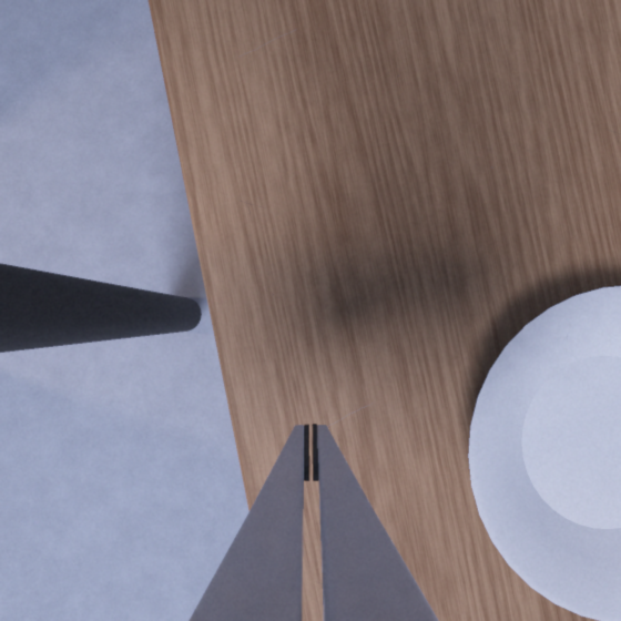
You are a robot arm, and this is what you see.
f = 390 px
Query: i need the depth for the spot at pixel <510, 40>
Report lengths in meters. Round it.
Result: 0.19
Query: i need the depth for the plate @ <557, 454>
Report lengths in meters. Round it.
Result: 0.19
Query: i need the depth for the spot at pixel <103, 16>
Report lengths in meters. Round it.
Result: 1.03
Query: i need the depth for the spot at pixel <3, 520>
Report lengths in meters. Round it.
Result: 1.00
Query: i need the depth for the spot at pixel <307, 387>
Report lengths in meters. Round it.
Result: 0.19
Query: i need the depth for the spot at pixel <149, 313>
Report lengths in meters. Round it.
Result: 0.67
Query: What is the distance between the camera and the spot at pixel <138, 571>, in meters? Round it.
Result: 1.01
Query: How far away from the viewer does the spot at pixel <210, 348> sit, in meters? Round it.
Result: 1.02
